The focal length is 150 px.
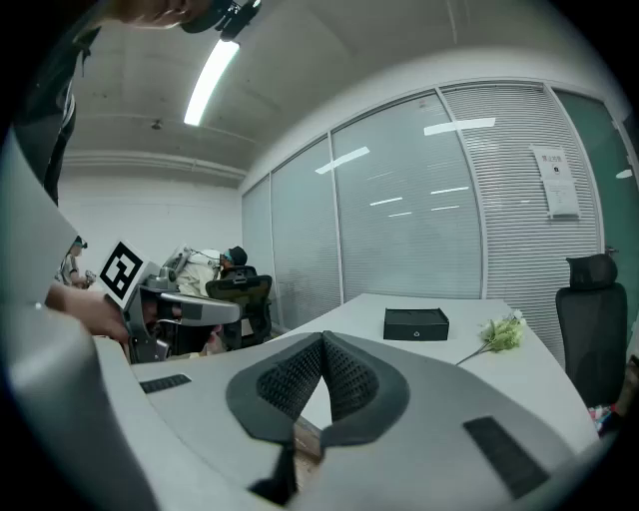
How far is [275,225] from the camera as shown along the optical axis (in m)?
2.088

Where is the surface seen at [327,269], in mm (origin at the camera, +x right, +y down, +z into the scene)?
(59, 143, 1554)

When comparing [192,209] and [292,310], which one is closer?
[292,310]

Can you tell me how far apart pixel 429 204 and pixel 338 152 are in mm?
1019

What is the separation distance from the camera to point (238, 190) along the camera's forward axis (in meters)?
2.835

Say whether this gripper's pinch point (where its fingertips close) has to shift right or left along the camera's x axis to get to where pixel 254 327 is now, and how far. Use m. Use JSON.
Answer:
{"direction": "left", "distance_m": 0.618}

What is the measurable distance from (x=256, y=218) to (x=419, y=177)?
239.4 cm

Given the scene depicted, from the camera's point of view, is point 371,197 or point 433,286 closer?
point 433,286

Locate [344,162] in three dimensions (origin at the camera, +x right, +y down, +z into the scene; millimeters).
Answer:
(223, -926, 1345)

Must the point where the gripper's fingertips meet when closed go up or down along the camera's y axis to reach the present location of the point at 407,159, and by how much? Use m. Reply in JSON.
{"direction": "up", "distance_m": 0.823}

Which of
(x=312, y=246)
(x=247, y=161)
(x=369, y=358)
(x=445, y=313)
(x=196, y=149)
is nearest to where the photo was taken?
(x=369, y=358)

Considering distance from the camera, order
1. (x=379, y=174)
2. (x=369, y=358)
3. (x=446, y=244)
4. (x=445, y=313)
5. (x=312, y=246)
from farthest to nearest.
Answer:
(x=312, y=246) → (x=379, y=174) → (x=446, y=244) → (x=445, y=313) → (x=369, y=358)

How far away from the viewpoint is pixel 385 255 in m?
1.162

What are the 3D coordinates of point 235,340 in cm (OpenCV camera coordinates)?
(-78.1, 76.1, 114.8)

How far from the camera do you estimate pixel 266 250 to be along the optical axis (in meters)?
2.273

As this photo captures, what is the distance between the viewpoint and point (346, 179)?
52.97 inches

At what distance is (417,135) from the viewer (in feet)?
2.979

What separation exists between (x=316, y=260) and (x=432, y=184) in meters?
1.286

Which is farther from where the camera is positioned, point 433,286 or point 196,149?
point 196,149

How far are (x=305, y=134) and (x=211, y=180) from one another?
2.133m

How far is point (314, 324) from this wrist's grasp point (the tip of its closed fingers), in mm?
697

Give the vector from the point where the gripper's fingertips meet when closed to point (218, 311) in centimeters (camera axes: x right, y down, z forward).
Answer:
(-12.4, 1.7, 5.6)

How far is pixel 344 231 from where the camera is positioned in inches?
55.17

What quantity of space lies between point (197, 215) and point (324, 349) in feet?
10.622

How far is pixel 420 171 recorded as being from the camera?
3.091 ft

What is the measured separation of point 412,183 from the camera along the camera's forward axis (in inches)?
39.05

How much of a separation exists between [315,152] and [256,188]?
1.390m
